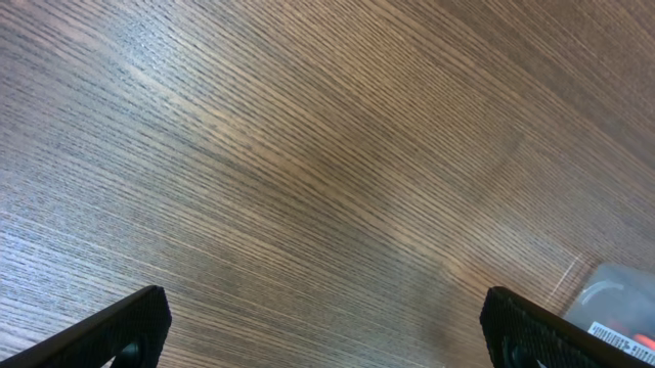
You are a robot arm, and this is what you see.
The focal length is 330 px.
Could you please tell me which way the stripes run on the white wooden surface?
The surface is brown, not white.
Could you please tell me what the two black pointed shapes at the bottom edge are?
They appear to be the fingers of the gripper.
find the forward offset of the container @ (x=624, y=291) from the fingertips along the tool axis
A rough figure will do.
115mm
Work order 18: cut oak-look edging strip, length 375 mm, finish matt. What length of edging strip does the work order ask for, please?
375 mm
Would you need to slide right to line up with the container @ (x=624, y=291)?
yep
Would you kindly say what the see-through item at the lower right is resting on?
The see-through item is on the brown wood-grain surface.
